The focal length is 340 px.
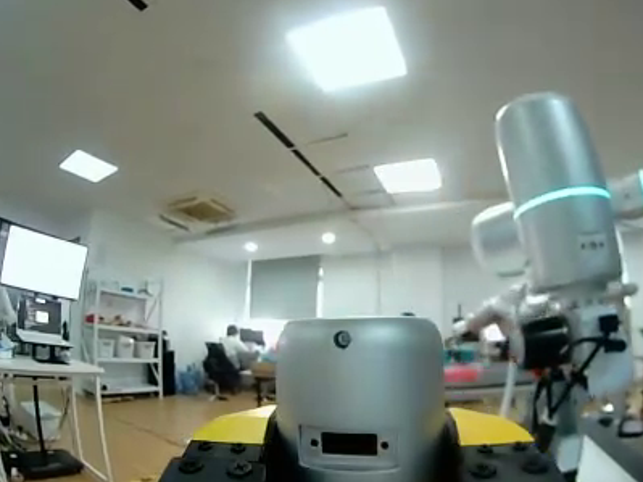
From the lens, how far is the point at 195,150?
3.055 metres

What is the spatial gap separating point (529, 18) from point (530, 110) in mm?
1945

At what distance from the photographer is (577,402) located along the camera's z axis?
7.48 inches

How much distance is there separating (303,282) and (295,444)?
548.3 centimetres

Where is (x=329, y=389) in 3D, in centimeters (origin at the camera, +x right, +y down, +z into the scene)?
(0.1, 3.5, 7.7)

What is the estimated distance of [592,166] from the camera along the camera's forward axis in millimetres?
228

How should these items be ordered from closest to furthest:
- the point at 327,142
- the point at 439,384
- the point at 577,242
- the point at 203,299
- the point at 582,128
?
the point at 439,384 < the point at 577,242 < the point at 582,128 < the point at 327,142 < the point at 203,299

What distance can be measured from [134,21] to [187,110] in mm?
974

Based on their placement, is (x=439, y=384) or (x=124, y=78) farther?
(x=124, y=78)

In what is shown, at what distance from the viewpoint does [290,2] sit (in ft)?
5.166

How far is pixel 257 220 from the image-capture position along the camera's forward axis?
188.71 inches

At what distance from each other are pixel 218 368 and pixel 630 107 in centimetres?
597.8

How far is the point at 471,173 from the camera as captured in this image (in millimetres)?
3274

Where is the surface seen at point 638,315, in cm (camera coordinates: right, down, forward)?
(465.8, 102.8, 333.4)

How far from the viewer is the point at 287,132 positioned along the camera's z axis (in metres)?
2.820

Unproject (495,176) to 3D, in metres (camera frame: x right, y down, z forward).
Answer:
(1.844, -0.726, 3.291)

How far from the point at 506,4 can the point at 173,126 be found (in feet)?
8.661

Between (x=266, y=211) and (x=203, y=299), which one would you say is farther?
(x=203, y=299)

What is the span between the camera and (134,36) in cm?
166.3

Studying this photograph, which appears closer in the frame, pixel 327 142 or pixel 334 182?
pixel 327 142

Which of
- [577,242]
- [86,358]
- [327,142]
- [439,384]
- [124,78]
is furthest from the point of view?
[86,358]

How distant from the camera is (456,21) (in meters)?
1.595

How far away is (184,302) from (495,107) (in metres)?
5.025
